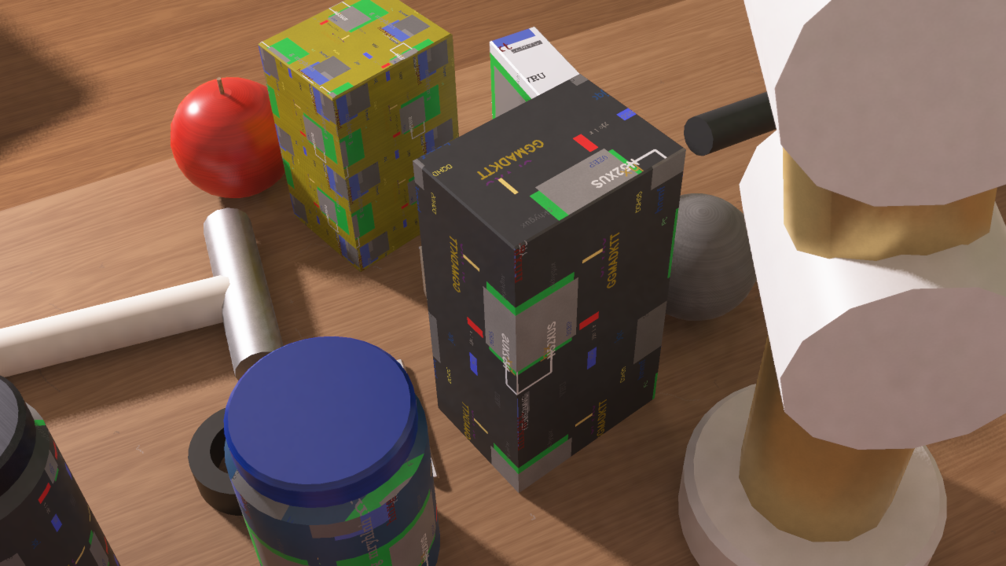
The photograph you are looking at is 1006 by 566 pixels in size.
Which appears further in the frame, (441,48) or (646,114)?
(646,114)

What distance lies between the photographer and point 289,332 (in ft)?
2.03

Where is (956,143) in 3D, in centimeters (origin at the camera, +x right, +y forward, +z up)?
(12.1, 30.8, 3.7)

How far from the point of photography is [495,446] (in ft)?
1.78

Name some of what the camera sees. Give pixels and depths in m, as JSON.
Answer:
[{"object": "box", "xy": [548, 273], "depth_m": 0.451}, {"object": "jar", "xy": [332, 457], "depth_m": 0.432}]

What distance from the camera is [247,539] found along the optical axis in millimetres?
535

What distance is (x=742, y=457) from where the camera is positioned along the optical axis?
507mm

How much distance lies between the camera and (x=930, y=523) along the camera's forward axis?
494 millimetres

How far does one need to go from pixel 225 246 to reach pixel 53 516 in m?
0.23

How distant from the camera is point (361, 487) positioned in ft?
1.41

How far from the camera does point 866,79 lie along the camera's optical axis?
0.29m

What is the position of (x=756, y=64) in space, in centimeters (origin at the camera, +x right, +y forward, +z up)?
(16.9, 77.1, 14.6)

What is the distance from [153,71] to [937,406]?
187.1 centimetres

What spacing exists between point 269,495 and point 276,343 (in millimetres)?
163

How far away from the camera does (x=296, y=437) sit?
1.439 feet

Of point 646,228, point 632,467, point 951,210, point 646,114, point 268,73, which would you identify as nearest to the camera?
point 951,210

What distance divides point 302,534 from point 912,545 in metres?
0.25

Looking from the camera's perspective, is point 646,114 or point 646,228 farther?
point 646,114
